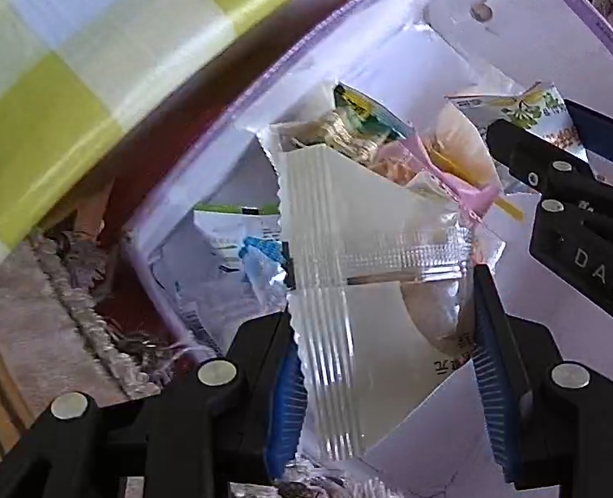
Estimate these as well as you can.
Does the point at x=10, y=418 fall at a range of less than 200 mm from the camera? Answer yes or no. yes
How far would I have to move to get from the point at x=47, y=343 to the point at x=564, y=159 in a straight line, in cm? 18.6 cm
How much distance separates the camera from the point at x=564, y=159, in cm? 16.1 cm
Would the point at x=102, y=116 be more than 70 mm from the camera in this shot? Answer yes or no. yes
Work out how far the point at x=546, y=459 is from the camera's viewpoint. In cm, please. 6.4 cm
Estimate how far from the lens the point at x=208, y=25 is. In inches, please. 6.5 in
